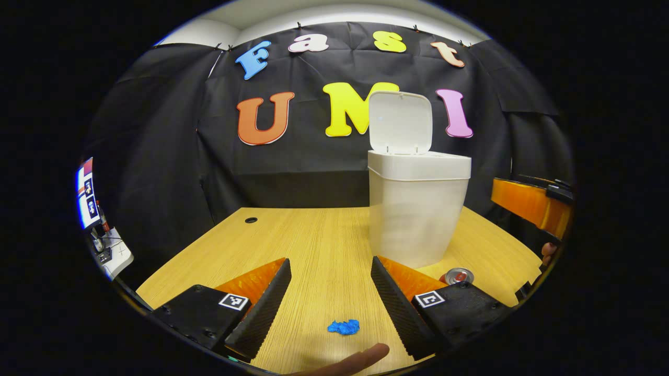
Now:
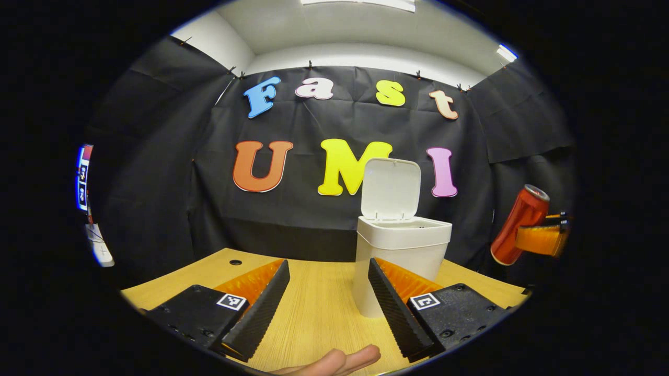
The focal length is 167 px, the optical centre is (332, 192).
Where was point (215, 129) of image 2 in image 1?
[213, 96]
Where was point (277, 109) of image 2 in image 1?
[273, 67]
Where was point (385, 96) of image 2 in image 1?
[384, 44]
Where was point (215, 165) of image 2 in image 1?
[218, 129]
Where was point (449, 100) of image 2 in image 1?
[453, 51]
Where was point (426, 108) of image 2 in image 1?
[429, 55]
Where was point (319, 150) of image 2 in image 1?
[322, 95]
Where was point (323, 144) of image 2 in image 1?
[325, 88]
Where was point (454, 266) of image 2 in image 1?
[474, 215]
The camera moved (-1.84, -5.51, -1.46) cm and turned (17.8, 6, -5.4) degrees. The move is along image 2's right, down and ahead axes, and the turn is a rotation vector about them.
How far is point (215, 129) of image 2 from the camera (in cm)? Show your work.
Match in image 1: (213, 96)
Lens distortion: too large to triangulate
Estimated depth ~ 66.4 cm
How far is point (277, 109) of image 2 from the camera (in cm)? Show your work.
Match in image 1: (273, 67)
Lens distortion: too large to triangulate
Estimated depth ~ 73.9 cm
